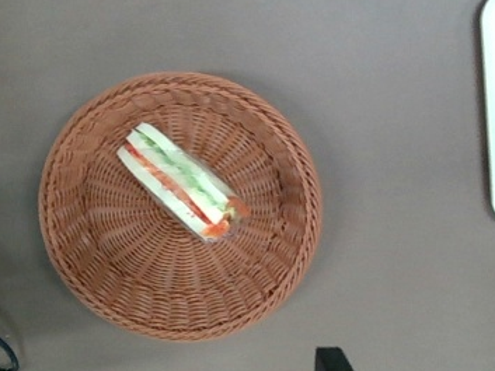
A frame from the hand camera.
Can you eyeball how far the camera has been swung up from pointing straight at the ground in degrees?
15
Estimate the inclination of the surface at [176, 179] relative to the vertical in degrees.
42
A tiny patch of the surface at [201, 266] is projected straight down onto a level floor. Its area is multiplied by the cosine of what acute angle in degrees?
2
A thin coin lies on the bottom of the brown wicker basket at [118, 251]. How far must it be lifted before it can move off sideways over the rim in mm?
48
